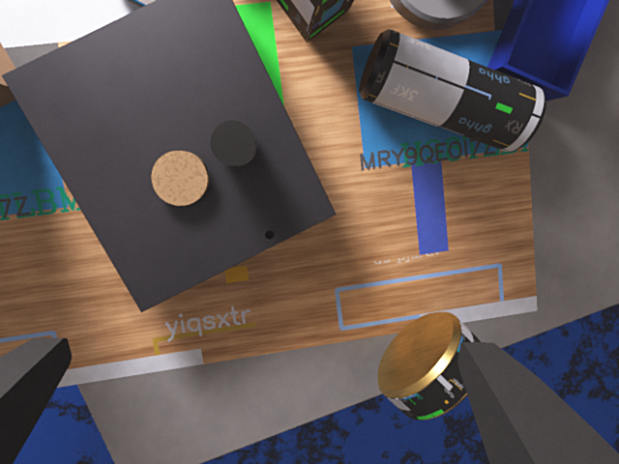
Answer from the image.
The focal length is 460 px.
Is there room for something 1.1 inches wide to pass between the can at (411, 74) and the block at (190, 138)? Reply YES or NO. YES.
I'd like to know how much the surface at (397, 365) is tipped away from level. 90 degrees.
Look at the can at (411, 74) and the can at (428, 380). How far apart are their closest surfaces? 5.4 inches.
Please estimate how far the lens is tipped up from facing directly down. 10 degrees.
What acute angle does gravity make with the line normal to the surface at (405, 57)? 11 degrees.
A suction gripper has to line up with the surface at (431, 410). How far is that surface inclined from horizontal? 30 degrees.
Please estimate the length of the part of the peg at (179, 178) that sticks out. 0.4 inches.
